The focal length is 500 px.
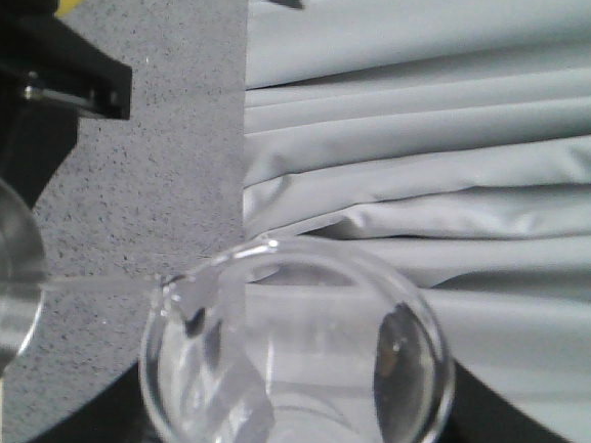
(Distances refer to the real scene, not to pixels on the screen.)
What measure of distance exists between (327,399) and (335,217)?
16.76 inches

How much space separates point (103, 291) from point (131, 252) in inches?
1.59

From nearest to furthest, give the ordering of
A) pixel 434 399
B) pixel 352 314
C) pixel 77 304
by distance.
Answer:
pixel 434 399, pixel 352 314, pixel 77 304

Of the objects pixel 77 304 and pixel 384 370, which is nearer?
pixel 384 370

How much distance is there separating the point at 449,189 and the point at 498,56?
164mm

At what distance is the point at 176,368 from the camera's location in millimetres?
91

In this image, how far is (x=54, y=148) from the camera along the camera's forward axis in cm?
12.9

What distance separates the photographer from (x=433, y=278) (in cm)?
51.1

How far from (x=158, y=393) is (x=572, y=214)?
483mm

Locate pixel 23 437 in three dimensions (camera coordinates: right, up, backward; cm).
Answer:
(-15.3, -12.2, -28.7)

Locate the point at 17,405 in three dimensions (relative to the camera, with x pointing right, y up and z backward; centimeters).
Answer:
(-15.5, -10.3, -28.5)

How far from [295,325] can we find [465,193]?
42.9 centimetres

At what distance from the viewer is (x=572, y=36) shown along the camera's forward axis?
511mm

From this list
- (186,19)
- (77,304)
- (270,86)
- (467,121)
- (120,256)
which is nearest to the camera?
(77,304)

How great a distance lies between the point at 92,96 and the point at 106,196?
0.206 m

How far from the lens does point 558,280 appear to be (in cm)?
48.4

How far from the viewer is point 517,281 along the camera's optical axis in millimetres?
493

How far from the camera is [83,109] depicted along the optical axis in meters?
0.162

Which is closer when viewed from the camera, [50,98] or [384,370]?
[384,370]

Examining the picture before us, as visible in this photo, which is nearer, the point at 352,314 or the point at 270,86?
the point at 352,314

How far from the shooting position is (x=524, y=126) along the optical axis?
0.492 metres

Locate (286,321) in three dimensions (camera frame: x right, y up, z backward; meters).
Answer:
(-0.002, -0.022, -0.109)

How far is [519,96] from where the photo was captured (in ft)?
1.628
